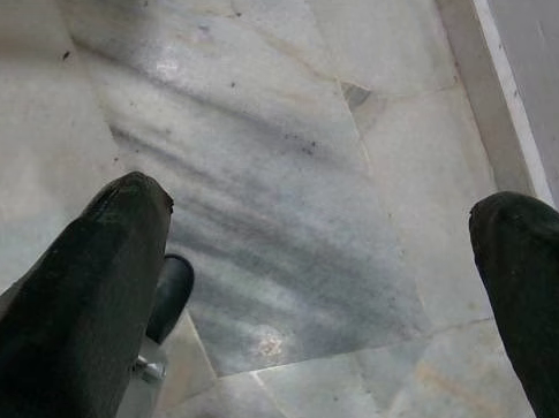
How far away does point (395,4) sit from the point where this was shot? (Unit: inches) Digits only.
26.2
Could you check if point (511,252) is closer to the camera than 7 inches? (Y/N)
Y
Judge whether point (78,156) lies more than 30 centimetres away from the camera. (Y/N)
Y
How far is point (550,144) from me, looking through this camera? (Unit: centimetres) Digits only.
59.0
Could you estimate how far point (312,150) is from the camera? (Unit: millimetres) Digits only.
665
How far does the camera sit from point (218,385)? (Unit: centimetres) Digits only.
67.3
